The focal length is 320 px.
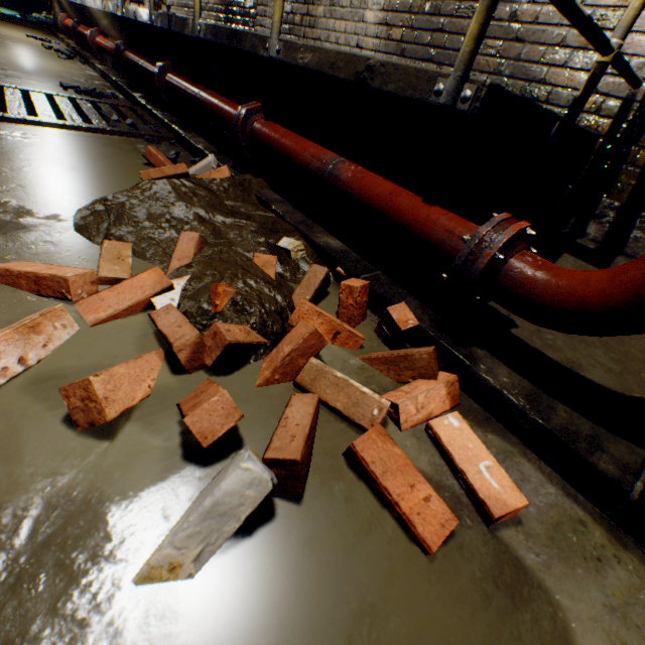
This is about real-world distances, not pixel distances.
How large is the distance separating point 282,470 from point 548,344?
53.2 inches

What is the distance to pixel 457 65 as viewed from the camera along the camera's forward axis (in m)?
1.12

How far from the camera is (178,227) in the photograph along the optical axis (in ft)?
5.53

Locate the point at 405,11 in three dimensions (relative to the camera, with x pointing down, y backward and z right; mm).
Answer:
(-2568, -2664, 687)

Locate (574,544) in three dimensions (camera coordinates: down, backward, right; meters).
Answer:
(0.63, -0.92, 0.72)

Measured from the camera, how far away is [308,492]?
0.85 metres

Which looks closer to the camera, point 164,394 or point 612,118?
point 164,394

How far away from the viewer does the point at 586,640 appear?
2.44 ft

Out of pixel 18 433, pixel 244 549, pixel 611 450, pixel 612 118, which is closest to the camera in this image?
pixel 244 549

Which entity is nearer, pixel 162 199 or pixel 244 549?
pixel 244 549

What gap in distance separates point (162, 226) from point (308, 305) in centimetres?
93

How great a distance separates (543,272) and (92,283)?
5.41 ft

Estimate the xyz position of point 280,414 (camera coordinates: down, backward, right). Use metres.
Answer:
(0.29, -1.02, -0.13)

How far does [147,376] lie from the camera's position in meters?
0.98

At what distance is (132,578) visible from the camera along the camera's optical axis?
0.63 metres

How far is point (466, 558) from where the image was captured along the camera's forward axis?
0.82m

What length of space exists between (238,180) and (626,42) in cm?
239

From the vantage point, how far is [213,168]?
2.68 m

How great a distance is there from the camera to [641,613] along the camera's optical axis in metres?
0.82

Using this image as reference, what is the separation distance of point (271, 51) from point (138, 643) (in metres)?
2.53

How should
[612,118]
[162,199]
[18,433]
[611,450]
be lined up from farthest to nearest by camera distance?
[612,118]
[162,199]
[611,450]
[18,433]

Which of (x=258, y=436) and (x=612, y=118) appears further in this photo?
(x=612, y=118)

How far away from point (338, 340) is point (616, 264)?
65.6 inches
